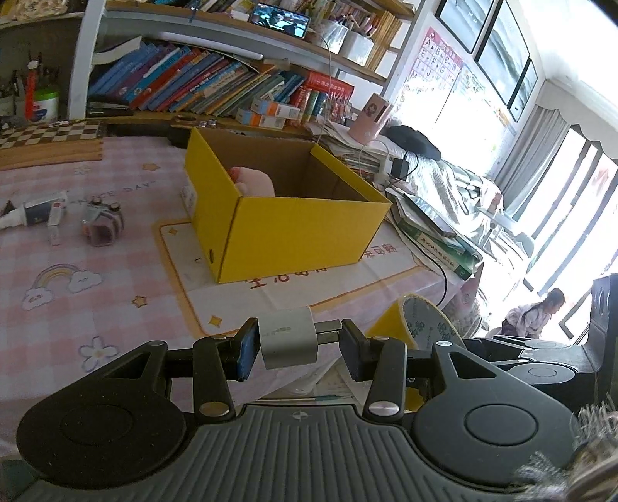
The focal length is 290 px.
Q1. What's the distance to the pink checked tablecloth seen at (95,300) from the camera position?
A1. The depth is 24.1 cm.

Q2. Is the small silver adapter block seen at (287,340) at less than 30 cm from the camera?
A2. yes

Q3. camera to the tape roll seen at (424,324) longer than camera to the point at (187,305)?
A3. no

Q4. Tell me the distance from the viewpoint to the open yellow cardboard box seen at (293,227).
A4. The camera is 32.2 cm from the open yellow cardboard box seen at (293,227).

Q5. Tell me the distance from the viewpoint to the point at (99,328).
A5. Approximately 22.3 cm.

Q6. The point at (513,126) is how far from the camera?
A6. It's 229.2 cm away.

